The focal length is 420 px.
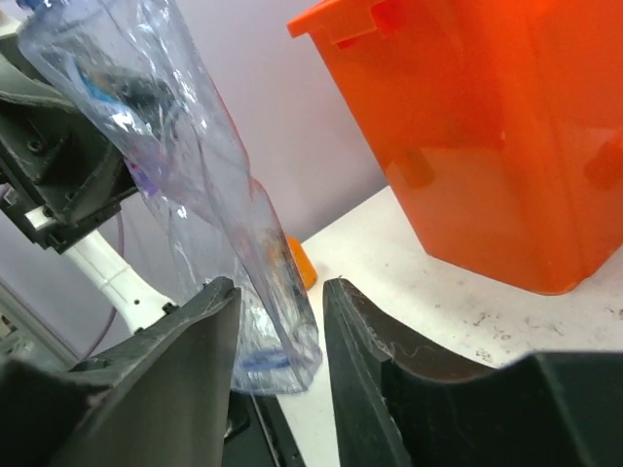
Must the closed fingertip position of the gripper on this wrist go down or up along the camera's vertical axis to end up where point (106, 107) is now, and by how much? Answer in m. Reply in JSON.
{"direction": "up", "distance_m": 0.061}

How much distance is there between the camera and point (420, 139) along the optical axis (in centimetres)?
47.3

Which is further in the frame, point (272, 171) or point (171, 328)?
point (272, 171)

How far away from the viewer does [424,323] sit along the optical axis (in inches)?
21.37

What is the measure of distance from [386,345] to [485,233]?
45.6cm

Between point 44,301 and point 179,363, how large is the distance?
0.842 metres

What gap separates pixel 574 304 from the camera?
1.534 feet

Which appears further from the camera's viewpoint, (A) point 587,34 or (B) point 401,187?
(B) point 401,187

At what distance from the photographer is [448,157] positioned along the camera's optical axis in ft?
1.502

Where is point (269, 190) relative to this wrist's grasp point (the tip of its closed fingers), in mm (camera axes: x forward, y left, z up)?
(702, 76, 105)

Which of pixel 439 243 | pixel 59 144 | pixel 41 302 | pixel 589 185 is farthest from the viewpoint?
pixel 41 302

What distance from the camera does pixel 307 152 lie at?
0.855m

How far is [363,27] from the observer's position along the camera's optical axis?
0.399 meters

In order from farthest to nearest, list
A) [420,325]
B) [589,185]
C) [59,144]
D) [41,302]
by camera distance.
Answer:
[41,302] > [420,325] > [589,185] > [59,144]

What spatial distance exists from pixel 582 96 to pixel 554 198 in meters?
0.095

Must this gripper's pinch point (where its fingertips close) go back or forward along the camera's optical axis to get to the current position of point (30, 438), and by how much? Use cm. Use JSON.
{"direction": "back", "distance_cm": 11.9}

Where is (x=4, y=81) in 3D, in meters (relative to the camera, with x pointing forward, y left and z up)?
(0.182, 0.139, 0.069)

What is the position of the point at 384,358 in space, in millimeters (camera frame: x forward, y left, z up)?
(78, -13, -23)

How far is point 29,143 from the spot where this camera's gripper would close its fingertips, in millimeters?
141

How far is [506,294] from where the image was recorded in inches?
20.49

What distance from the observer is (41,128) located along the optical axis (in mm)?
191

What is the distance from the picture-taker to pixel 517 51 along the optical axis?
1.130ft

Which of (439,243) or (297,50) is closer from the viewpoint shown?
(439,243)

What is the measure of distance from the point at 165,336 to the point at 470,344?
463 mm

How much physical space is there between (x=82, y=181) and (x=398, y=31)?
31.2 centimetres

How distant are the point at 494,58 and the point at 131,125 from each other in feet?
1.016

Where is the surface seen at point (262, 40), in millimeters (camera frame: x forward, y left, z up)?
(757, 90, 349)
